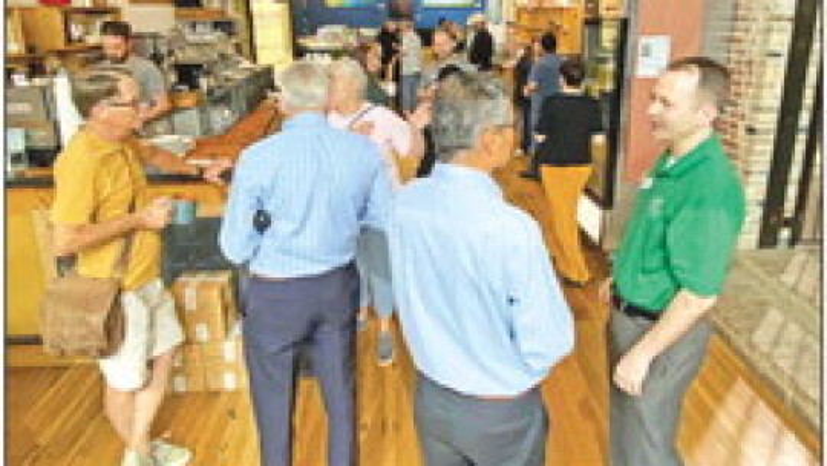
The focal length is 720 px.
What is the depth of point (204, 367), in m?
3.533
